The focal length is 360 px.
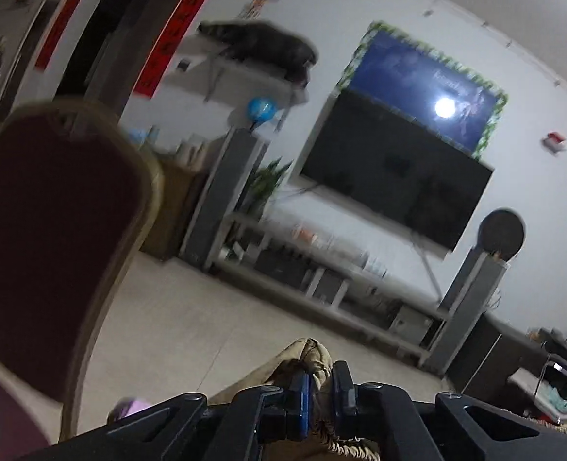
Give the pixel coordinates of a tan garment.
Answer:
[309,354]

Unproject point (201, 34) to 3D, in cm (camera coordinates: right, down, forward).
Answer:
(-61.5, -142.3, 229.9)

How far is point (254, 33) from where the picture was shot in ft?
7.357

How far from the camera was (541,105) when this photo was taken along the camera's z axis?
2.238m

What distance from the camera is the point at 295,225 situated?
101.84 inches

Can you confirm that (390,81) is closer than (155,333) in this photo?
No

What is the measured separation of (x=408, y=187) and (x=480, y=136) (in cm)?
70.6

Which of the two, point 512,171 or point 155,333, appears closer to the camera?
point 155,333

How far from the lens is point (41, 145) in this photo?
19.80 inches

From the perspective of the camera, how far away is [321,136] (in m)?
2.478

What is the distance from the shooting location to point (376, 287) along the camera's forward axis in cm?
253.9

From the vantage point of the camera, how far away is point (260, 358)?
5.780 feet

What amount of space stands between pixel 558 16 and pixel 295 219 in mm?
2560

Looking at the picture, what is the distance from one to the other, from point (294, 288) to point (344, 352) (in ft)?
1.780

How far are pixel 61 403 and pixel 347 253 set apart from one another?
2.189 m

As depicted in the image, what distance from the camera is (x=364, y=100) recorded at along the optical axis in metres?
2.410

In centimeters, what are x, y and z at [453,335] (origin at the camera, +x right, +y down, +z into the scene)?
(124.1, 74.7, 236.7)

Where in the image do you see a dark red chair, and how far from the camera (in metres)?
(46, 244), 0.489 metres

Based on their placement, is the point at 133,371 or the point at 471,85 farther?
the point at 471,85
